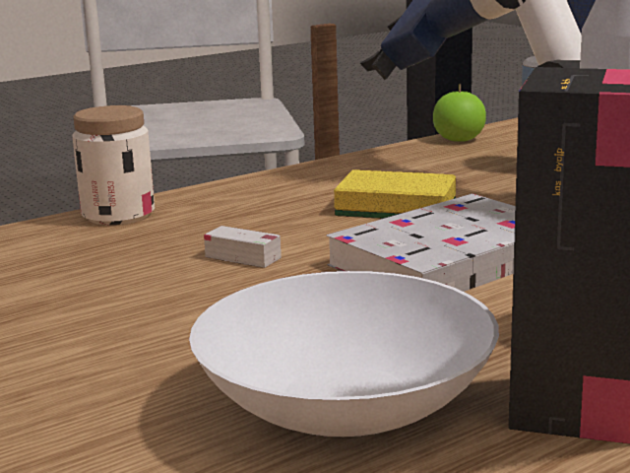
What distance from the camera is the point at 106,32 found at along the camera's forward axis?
2.31 meters

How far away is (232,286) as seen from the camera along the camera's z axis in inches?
33.11

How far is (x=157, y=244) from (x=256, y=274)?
12.5 cm

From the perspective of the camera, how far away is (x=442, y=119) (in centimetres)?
124.5

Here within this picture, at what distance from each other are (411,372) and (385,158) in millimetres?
566

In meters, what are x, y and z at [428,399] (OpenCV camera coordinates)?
(0.062, 0.089, 0.563)

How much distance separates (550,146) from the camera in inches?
21.48

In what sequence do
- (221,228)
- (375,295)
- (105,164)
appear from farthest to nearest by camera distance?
(105,164) > (221,228) > (375,295)

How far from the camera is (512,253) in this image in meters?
0.84

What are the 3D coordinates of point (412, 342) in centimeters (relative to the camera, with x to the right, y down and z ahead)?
(6.6, 7.1, 68.9)

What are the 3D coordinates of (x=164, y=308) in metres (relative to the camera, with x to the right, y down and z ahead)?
(-0.116, 0.056, 0.801)

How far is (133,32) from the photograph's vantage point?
231.7cm

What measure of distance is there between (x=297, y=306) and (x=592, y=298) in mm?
220

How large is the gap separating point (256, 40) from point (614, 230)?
1895 mm

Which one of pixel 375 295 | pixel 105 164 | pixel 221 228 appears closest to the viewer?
pixel 375 295

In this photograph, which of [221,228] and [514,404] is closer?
[514,404]

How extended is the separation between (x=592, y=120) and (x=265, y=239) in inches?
15.65

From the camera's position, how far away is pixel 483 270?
2.693ft

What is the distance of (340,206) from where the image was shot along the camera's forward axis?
1.00 metres

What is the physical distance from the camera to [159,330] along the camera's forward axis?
2.503 feet

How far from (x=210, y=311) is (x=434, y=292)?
5.95 inches
